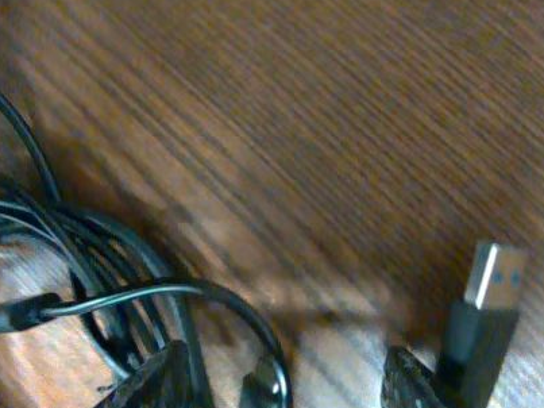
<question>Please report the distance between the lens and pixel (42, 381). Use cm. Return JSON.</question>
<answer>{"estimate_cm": 13.6}</answer>
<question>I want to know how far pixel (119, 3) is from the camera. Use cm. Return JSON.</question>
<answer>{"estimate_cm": 11.4}</answer>
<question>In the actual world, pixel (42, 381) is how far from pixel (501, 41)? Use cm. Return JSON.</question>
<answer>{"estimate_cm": 15.5}</answer>
